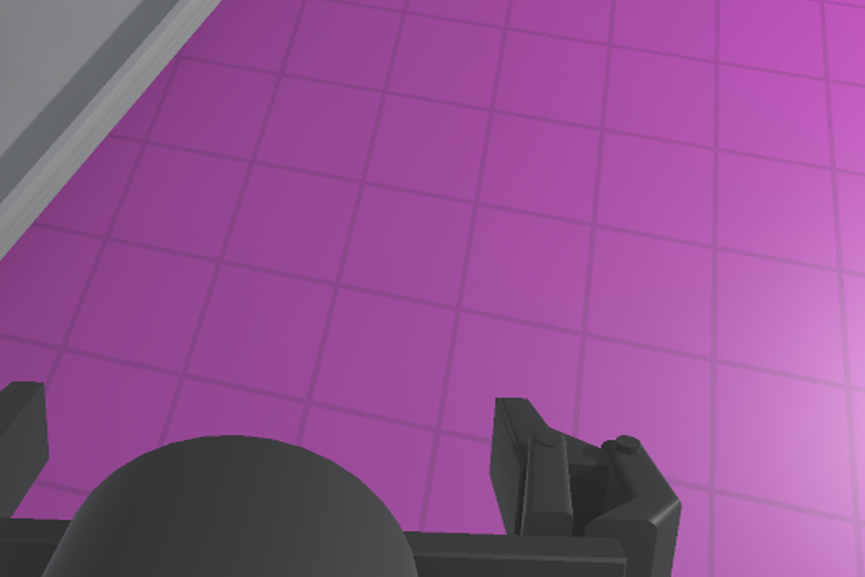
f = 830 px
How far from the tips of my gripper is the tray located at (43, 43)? Approx. 16.6 centimetres.
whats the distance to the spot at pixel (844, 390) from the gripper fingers Approx. 15.6 centimetres.
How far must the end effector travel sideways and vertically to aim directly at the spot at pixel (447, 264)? Right by 4.6 centimetres, up by 1.6 centimetres.
